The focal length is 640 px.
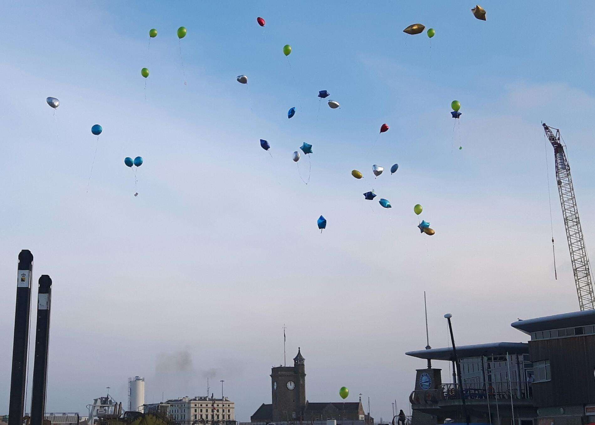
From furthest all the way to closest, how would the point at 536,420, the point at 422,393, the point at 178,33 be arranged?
the point at 422,393 → the point at 536,420 → the point at 178,33

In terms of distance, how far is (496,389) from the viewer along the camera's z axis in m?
56.3

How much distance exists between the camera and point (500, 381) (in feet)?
193

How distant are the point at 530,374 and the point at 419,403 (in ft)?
37.1

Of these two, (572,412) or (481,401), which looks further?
(481,401)

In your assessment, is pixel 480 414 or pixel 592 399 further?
pixel 480 414

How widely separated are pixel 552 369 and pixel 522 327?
15.9ft

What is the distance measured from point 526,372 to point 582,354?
36.8 ft

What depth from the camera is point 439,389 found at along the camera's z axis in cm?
6088

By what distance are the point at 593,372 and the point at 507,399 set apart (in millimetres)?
10647

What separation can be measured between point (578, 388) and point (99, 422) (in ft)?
147

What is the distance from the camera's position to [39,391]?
54938 millimetres

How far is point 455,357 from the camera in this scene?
47344 mm

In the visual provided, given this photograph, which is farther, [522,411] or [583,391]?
[522,411]

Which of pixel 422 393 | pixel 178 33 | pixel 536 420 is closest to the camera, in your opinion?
pixel 178 33

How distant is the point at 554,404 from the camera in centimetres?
4794

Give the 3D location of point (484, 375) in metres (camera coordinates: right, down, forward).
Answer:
(17.38, 15.13, 59.94)

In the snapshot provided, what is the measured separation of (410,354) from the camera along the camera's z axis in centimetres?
6912

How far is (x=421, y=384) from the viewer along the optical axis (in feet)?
210

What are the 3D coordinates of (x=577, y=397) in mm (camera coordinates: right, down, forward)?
(20005, 13199, 46062)

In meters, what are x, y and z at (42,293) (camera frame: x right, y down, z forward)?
(-22.38, 7.10, 56.53)

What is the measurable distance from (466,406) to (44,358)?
3680 centimetres

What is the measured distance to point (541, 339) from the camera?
4969cm
